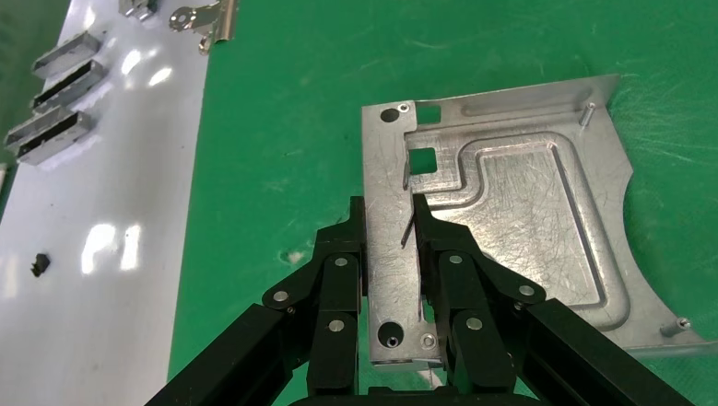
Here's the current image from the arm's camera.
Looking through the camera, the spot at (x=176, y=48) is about 54 centimetres away.
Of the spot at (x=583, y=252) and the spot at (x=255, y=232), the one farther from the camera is the spot at (x=255, y=232).
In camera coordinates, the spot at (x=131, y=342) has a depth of 40 centimetres.
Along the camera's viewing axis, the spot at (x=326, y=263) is 12 centimetres out.
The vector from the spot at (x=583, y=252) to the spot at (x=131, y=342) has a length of 41 centimetres.
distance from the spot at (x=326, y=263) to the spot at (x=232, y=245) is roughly 14 centimetres
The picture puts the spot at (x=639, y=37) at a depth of 19 centimetres.
